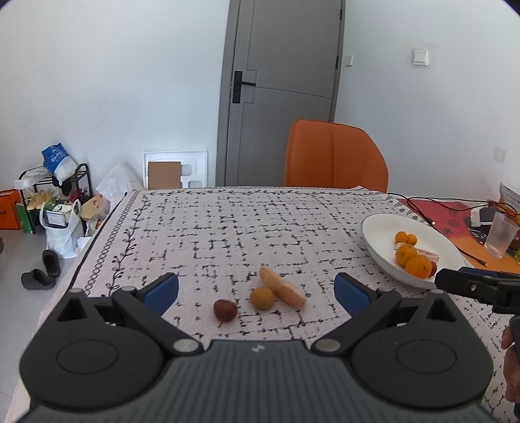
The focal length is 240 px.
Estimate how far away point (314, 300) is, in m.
0.27
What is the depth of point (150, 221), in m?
0.39
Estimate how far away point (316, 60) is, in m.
1.49
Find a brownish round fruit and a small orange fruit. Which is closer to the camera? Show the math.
Brownish round fruit: at (224, 309), depth ~ 22.9 cm
Small orange fruit: at (418, 266), depth ~ 28.4 cm
Comparison: 22.9 < 28.4
Answer: brownish round fruit
